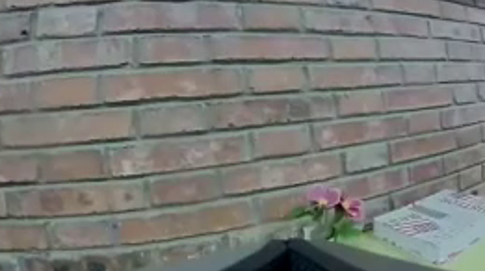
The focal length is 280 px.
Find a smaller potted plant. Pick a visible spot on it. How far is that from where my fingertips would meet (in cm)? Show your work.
Where the fingertips would meet: pixel (293, 237), depth: about 11.0 cm
Smaller potted plant: pixel (333, 216), depth: about 40.1 cm
Ahead = object depth - fingertip depth = 40.1 - 11.0 = 29.1 cm
Right of the fingertips: about 8.1 cm
Down from the fingertips: about 10.9 cm
Distance = sqrt(ahead^2 + right^2 + down^2) = sqrt(29.1^2 + 8.1^2 + 10.9^2) = 32.1 cm
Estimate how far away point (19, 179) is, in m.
0.359
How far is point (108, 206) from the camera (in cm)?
40.6
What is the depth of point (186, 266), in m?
0.085
